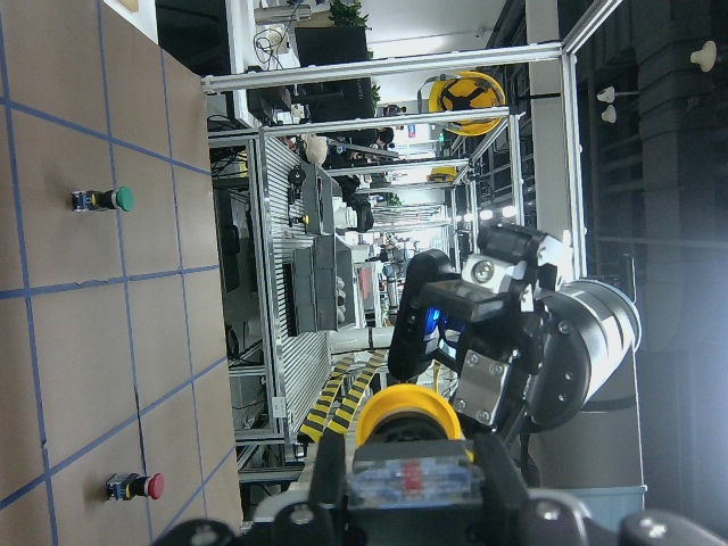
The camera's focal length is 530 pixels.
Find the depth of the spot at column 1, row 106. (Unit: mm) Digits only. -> 655
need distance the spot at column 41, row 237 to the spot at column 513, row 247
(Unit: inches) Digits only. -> 27.7
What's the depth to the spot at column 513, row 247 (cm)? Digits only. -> 22.6
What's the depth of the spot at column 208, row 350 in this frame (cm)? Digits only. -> 128.6
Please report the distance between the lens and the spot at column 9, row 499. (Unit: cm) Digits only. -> 62.4
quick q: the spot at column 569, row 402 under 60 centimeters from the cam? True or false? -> true
